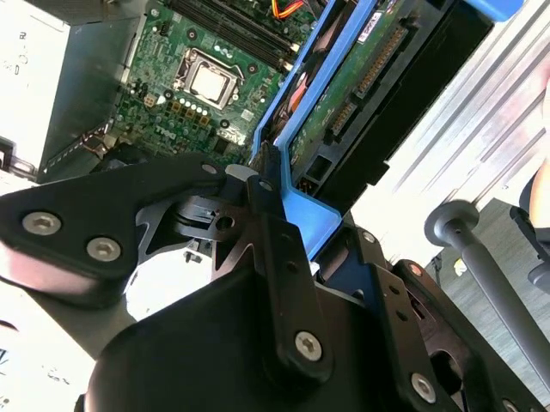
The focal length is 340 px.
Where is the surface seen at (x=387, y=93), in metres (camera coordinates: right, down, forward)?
(0.038, -0.037, 0.113)

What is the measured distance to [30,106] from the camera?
0.274m

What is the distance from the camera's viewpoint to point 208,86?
15.58 inches

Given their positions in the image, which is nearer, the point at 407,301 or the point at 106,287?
the point at 106,287

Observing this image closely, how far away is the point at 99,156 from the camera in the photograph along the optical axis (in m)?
0.381

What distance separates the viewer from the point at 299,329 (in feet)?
0.216

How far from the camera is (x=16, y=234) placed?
61 millimetres

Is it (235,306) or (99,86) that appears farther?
(99,86)

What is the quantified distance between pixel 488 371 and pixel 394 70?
3.53 inches

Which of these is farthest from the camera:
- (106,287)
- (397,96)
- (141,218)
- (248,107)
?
(248,107)

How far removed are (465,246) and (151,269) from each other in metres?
0.483

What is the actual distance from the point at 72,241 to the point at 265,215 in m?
0.047

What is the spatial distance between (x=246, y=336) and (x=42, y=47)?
287 mm

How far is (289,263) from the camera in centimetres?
8.2

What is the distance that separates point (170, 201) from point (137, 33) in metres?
0.366

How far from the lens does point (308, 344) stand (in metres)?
0.065

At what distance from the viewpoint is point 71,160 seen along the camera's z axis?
359 mm

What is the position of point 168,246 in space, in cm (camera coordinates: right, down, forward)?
(-3.1, 1.3, 10.1)

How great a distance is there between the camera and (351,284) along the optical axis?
0.107m

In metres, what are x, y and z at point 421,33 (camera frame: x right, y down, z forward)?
(0.045, -0.052, 0.103)

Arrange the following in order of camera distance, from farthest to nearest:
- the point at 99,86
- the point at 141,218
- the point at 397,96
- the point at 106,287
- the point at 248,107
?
the point at 248,107 > the point at 99,86 > the point at 397,96 > the point at 141,218 > the point at 106,287

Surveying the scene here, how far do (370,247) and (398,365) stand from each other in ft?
0.174

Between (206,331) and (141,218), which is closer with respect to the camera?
(206,331)
